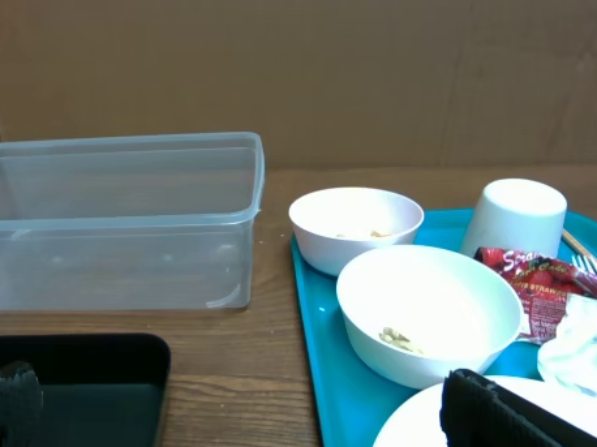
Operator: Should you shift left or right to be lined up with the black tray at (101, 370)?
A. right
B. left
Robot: B
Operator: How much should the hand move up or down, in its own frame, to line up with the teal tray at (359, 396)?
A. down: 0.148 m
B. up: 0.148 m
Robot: A
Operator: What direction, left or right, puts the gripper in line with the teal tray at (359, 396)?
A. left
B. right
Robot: B
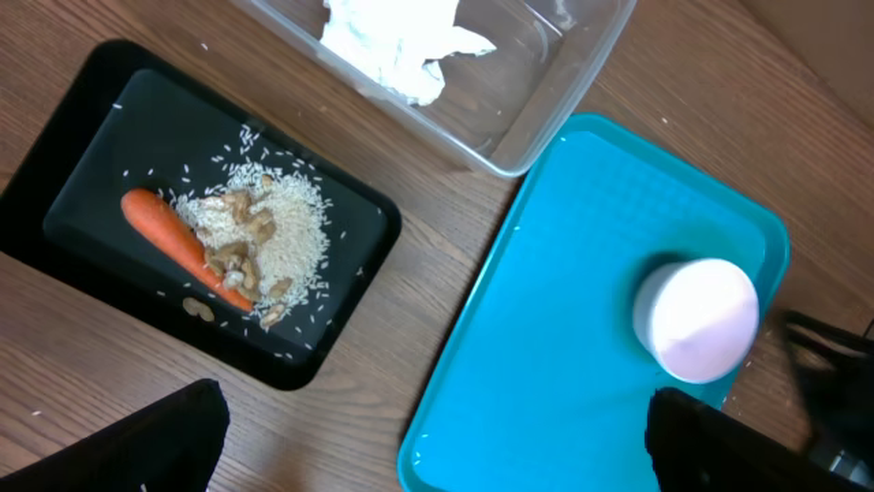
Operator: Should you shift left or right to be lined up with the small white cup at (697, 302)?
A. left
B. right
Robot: B
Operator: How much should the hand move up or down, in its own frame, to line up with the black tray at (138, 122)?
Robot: up: 0.004 m
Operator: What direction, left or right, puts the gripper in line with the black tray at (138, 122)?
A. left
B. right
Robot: A
